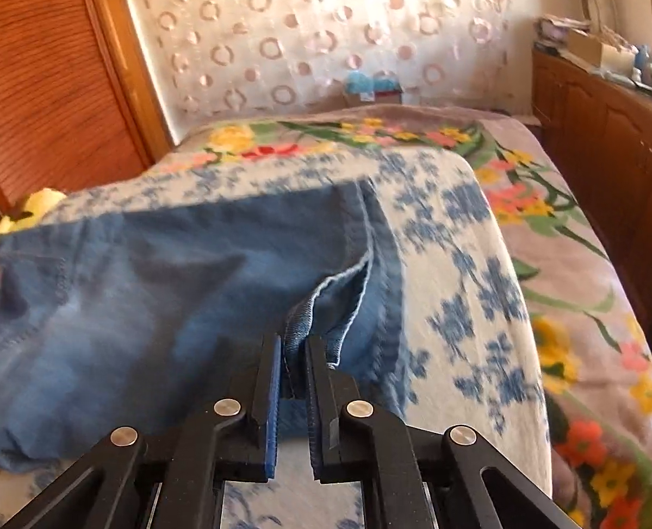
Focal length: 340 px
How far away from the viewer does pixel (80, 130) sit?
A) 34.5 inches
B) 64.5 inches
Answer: A) 34.5 inches
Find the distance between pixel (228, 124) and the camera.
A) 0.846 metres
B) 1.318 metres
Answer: B) 1.318 metres
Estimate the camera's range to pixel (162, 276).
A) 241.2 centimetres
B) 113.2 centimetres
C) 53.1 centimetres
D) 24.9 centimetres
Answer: D) 24.9 centimetres
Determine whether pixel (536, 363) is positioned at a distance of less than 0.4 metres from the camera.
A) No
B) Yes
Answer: B) Yes
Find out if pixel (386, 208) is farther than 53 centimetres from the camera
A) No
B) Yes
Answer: A) No
